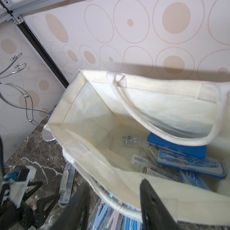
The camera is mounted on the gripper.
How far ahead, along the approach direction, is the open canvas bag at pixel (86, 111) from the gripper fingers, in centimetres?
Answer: Around 24.9 centimetres forward.
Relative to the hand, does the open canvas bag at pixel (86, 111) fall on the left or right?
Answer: My answer: left.
